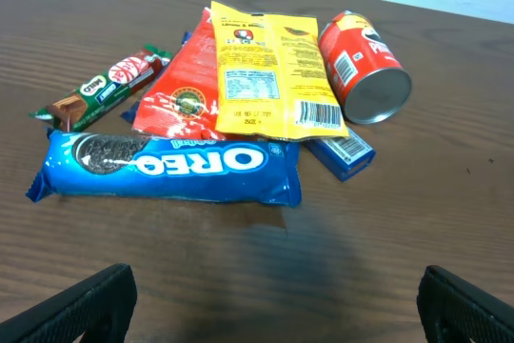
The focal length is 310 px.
Q: From the camera's view, would pushing the red packet at 182,95 on its right side make it slide toward the yellow packet at 267,66?
A: no
Q: If the robot finishes with the Oreo pack and moves on to the yellow packet at 267,66, is its sideways motion in the image to the left or right?
A: right
Q: In the camera's view, would moving the gripper a little to the left bring it sideways nearer to the Oreo pack?
A: yes
